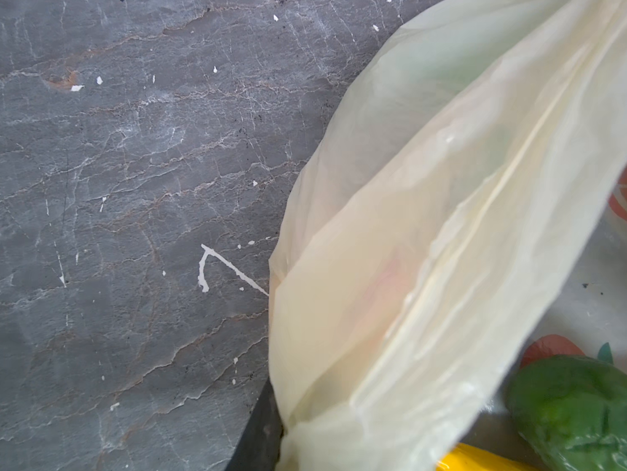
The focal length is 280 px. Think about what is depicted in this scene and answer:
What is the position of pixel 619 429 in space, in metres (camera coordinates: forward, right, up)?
(0.130, 0.132, -0.079)

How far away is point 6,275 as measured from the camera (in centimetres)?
15.1

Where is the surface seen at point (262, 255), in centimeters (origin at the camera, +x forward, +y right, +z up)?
(16.9, -3.1, -1.1)

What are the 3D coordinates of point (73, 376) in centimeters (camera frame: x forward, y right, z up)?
(14.4, -12.7, -7.0)

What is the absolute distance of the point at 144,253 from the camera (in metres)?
0.162

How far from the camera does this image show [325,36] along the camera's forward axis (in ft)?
0.683

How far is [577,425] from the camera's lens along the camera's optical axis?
0.445ft

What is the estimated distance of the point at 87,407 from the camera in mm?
142

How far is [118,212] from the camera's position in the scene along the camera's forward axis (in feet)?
0.542

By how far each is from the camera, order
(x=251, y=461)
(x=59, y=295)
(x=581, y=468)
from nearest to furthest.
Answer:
1. (x=251, y=461)
2. (x=581, y=468)
3. (x=59, y=295)

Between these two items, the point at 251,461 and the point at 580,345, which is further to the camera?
the point at 580,345

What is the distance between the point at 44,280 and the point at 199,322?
0.090 m

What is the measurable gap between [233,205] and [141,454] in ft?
0.429

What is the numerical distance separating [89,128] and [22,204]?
0.057 meters

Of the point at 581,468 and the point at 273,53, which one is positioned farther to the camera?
the point at 273,53

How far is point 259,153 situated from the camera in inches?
7.20

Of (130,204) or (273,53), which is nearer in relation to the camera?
(130,204)

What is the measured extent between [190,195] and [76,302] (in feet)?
0.274

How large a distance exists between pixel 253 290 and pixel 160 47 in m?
0.172

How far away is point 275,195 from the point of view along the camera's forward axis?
0.583 feet

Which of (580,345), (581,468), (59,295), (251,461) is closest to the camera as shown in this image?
(251,461)

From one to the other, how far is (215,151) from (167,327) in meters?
0.103

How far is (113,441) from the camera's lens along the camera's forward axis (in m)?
0.140
